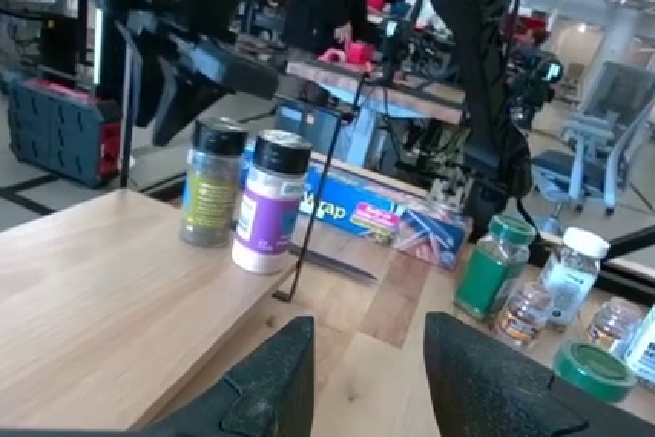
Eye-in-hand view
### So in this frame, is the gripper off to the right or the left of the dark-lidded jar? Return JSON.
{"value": "right"}

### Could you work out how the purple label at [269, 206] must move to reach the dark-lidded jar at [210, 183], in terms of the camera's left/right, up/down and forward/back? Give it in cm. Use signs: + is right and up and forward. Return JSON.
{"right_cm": -5.2, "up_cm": 2.2, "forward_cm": 3.1}

